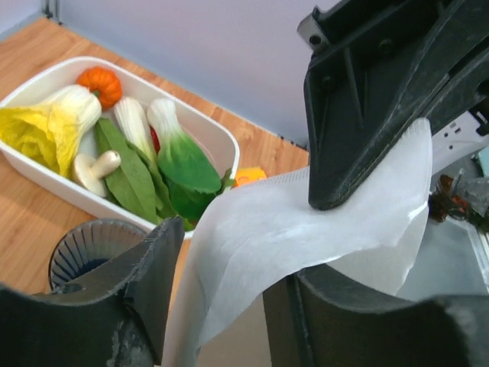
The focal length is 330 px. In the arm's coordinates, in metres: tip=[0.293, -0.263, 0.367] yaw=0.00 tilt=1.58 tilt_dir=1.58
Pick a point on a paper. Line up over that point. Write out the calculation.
Paper: pixel (264, 236)
Spot straight below the gripper: (216, 225)
Gap right in the image ≈ 0.010 m
Gap up in the image ≈ -0.018 m
Image right, in the arm's axes = (cos(yaw), sin(yaw)) = (cos(0.00), sin(0.00)) = (1.000, 0.000)
Image up, in the arm's axes = (-sin(yaw), cos(yaw)) = (0.000, 1.000)
Move = gap right × image right + gap up × image up = 0.010 × (1.000, 0.000) + (-0.018) × (0.000, 1.000) = (0.010, -0.018) m
Target = tip + move = (0.293, -0.263) + (0.010, -0.018) = (0.303, -0.281) m
Length of the move = √(0.010² + (-0.018)²) = 0.021 m
Lined up to begin with (within 0.02 m)? 0.021 ≥ 0.02, so no
